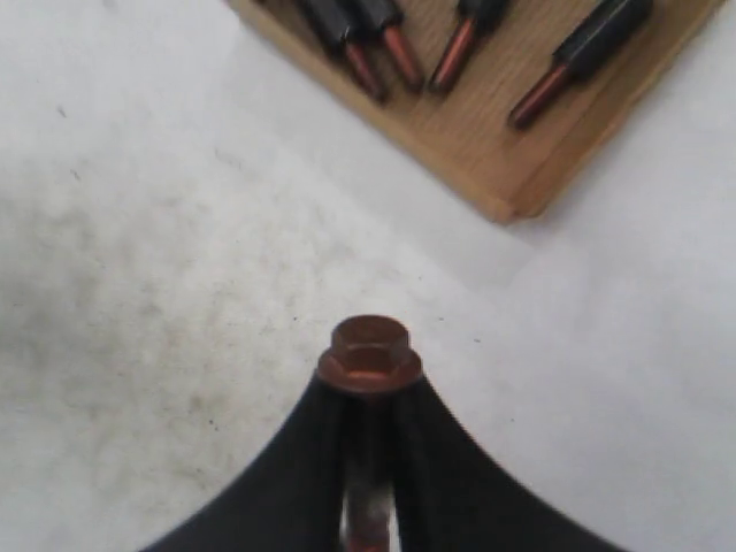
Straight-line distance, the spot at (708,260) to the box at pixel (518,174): 3.7 inches.
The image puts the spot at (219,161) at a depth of 10.9 inches.
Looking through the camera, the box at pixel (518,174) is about 10.4 inches away.
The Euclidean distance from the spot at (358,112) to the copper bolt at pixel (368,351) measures 6.6 inches.
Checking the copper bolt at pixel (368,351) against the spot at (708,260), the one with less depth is the copper bolt at pixel (368,351).
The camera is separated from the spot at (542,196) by 9.4 inches.
